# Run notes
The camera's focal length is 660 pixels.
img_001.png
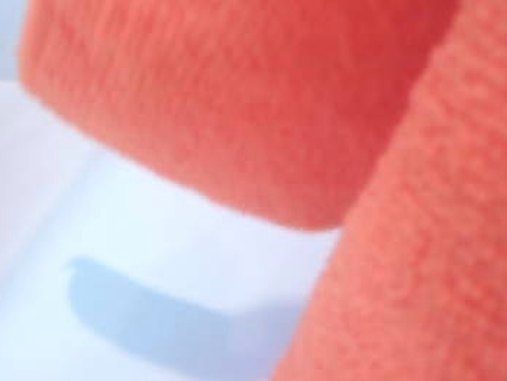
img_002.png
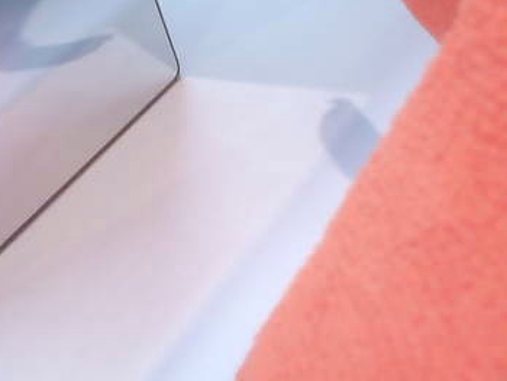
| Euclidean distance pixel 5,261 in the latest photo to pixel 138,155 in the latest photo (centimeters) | 7.9 |
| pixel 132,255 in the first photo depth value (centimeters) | 26.2 |
